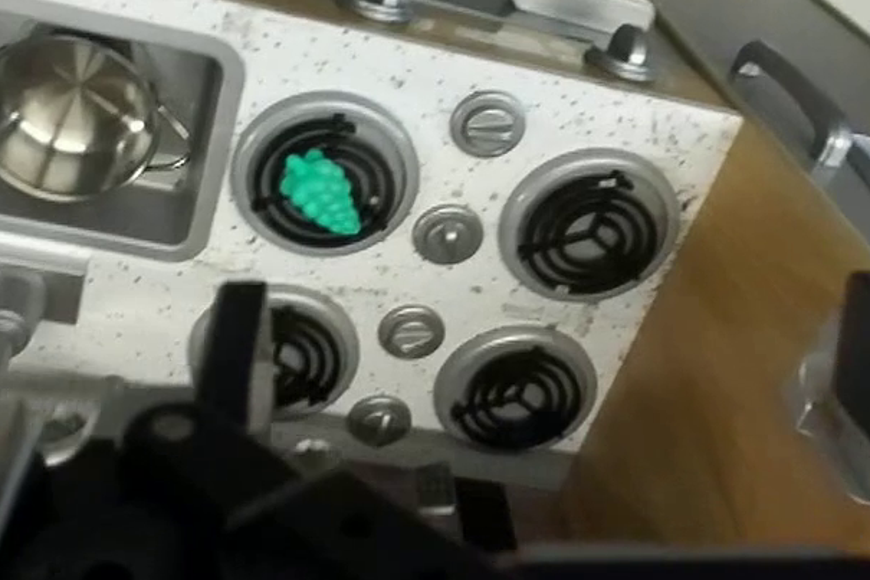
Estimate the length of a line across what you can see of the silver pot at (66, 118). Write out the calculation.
True size ≈ 12.8 cm
Opposite edges: (32, 34), (88, 198)
Size in pixels = sqrt((88 - 32)^2 + (198 - 34)^2) = 173 px
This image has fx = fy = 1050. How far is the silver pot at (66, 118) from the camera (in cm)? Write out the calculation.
Depth = focal length * true size / size in pixels = 1050 * 12.8 / 173 = 77.7 cm
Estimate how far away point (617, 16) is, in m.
0.84
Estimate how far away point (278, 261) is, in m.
0.78
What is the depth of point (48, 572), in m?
0.10
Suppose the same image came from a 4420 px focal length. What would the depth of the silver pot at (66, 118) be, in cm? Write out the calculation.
Depth = focal length * true size / size in pixels = 4420 * 12.8 / 173 = 327.0 cm
